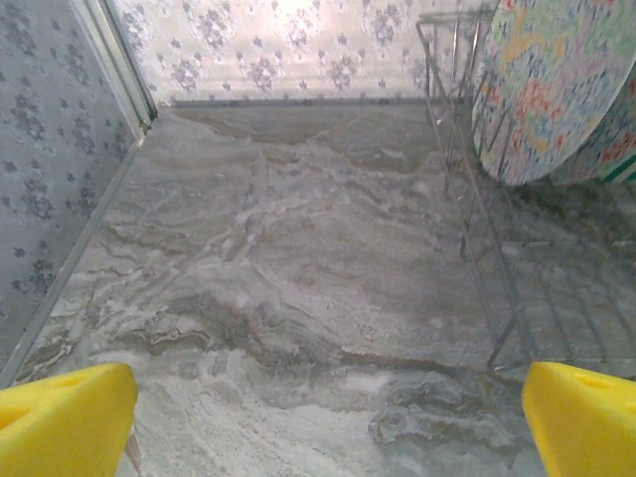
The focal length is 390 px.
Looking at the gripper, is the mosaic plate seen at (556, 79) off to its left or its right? Right
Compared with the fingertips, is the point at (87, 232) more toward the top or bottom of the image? Top
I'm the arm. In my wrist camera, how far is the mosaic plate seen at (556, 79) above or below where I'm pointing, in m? Up by 0.051 m
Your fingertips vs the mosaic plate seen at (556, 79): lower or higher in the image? Lower
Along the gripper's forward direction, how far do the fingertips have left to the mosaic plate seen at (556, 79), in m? Approx. 0.313 m
